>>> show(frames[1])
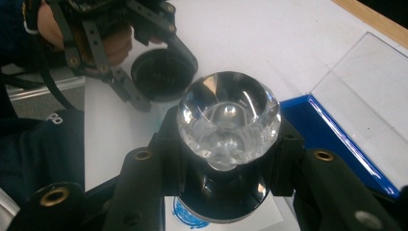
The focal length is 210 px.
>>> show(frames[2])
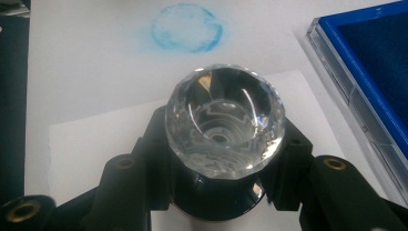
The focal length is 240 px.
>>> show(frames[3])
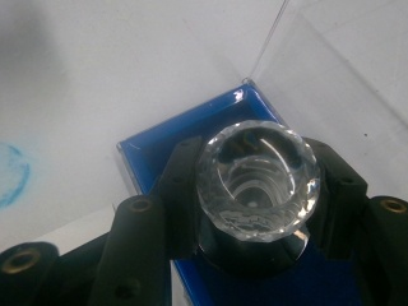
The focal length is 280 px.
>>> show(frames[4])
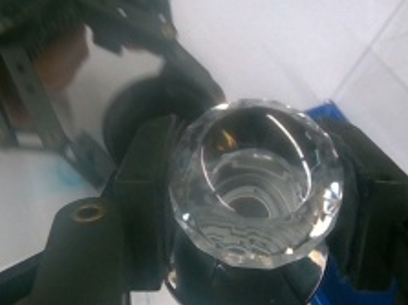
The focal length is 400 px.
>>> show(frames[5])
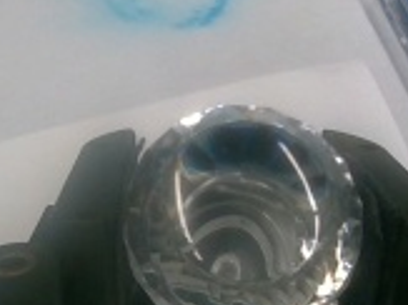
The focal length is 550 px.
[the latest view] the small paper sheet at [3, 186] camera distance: 17 cm.
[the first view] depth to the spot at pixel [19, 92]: 116 cm.
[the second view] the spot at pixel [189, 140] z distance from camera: 8 cm.
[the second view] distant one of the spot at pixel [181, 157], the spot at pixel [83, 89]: The spot at pixel [83, 89].
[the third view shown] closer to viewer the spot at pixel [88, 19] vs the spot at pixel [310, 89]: The spot at pixel [310, 89].
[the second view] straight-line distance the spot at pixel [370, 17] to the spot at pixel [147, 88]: 15 cm.
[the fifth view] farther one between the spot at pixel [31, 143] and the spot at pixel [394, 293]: The spot at pixel [31, 143].
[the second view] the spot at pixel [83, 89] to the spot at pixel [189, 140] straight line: 10 cm.
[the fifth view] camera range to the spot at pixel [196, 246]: 9 cm.
